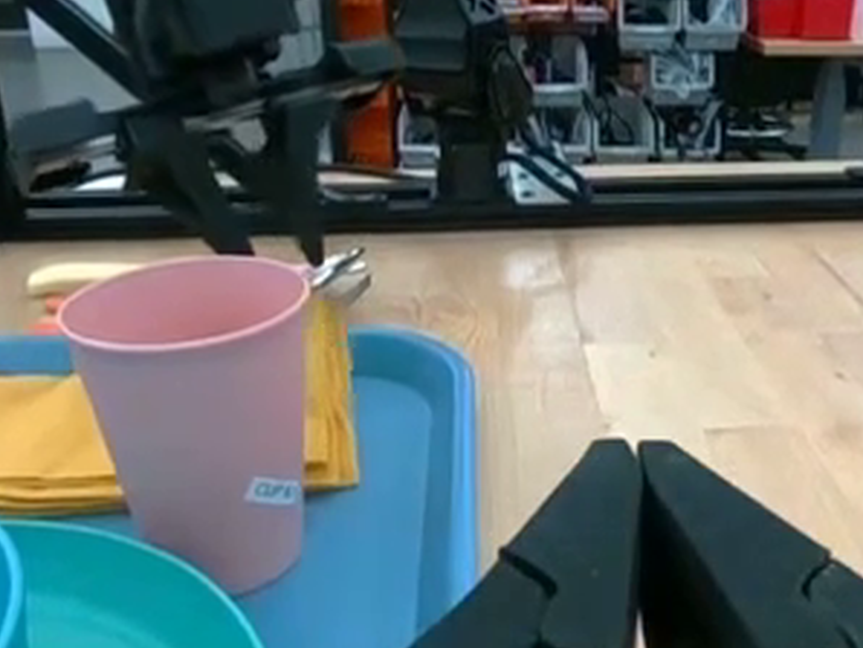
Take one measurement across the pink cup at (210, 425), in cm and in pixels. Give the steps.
Actual span ≈ 6.3 cm
Opposite edges: (99, 425), (302, 425)
Apparent span = 302 - 99 = 203 px
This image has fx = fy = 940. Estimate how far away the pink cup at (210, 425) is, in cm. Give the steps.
Distance = focal length × actual span / apparent span = 940 × 6.3 / 203 = 29.2 cm
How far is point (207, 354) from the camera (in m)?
0.28
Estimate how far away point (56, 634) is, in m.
0.29
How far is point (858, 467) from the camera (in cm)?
40.2
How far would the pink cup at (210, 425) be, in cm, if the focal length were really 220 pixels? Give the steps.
Distance = focal length × actual span / apparent span = 220 × 6.3 / 203 = 6.8 cm
